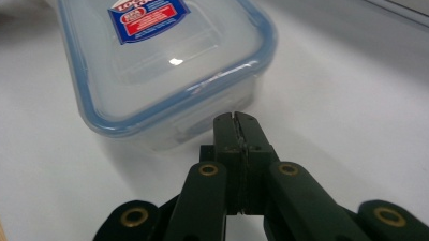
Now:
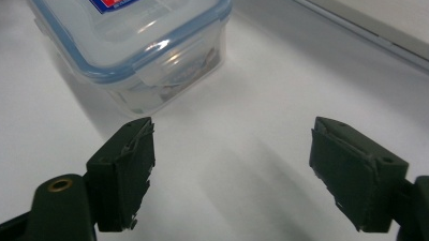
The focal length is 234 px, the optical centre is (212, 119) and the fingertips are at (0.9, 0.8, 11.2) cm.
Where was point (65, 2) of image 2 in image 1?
[89, 20]
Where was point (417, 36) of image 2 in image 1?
out of view
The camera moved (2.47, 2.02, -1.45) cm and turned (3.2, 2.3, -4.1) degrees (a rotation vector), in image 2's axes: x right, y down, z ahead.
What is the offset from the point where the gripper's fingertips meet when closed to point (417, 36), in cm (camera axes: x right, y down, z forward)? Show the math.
Match in image 1: out of view, so can't triangulate
Depth by eye ≈ 14.5 cm
Right of the camera ≈ 12.9 cm
Down from the camera ≈ -5.2 cm
From the fingertips = (right, down, depth) - fingertips = (12.9, -5.2, 14.5) - (0.9, 0.8, 11.2) = (12.0, -6.0, 3.3) cm
Is that point where the fingertips would close? no
